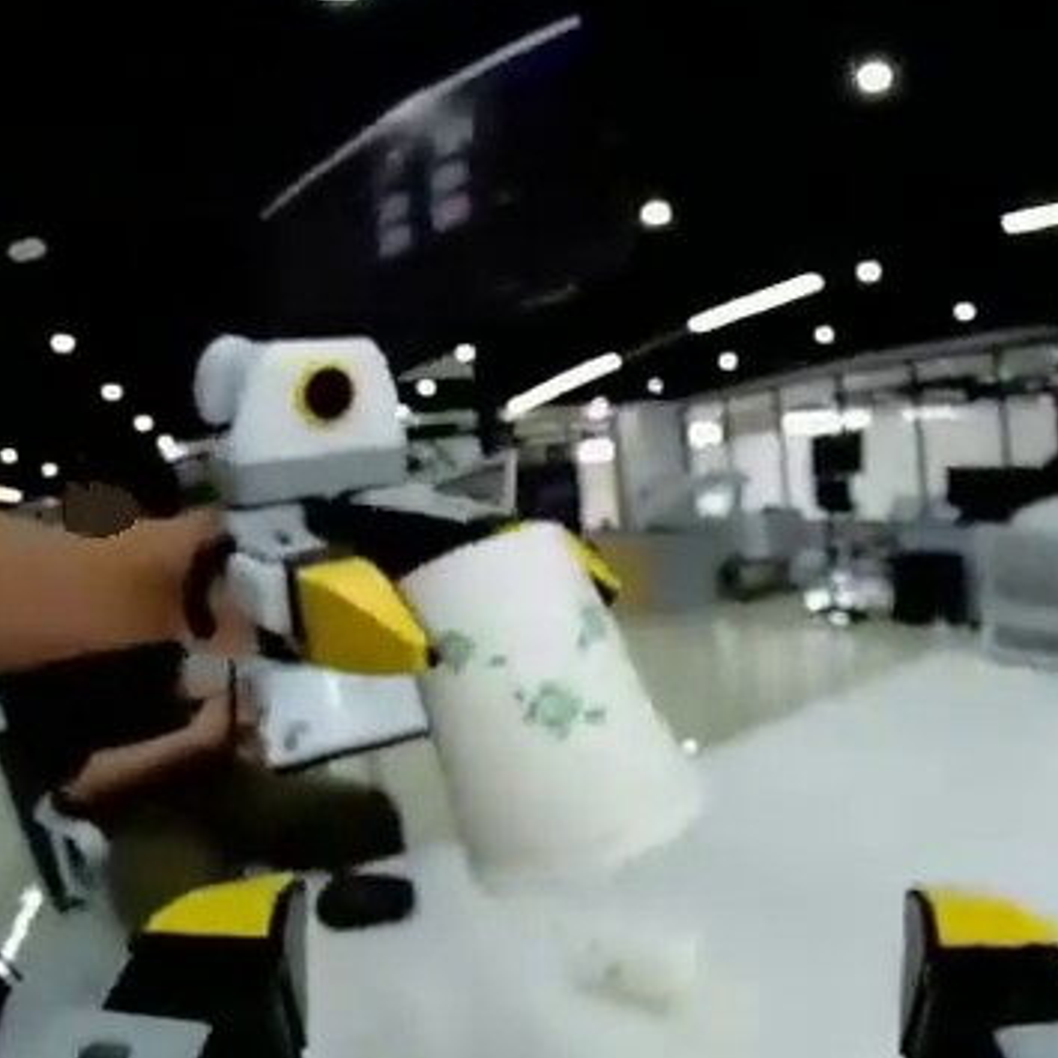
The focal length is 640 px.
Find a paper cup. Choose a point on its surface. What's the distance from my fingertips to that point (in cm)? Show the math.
Where the fingertips would meet: pixel (649, 873), depth ≈ 12.8 cm
Paper cup: pixel (572, 781), depth ≈ 14.3 cm
Forward = object depth − fingertip depth = 14.3 − 12.8 = 1.5 cm
Right of the fingertips ≈ -1.7 cm
Down from the fingertips ≈ -1.7 cm
Distance = √(forward² + right² + down²) = √(1.5² + (-1.7)² + (-1.7)²) = 2.8 cm
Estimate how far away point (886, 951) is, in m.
0.394
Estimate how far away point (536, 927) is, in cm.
48.7
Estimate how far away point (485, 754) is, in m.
0.148
